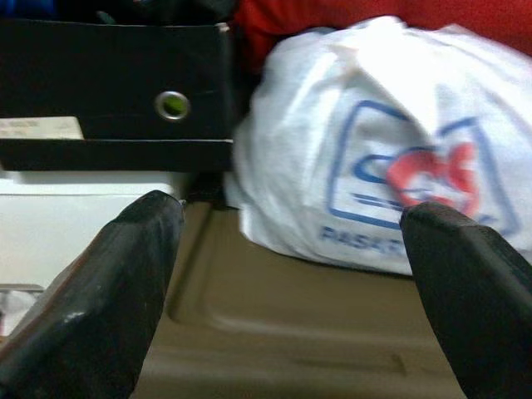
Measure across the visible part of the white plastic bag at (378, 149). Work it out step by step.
Real size ≈ 22.8 cm
Opposite edges: (378, 17), (378, 270)
Size in the image = 270 − 17 = 253 px
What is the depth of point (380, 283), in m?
0.303
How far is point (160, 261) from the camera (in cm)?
8.1
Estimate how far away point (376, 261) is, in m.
0.286
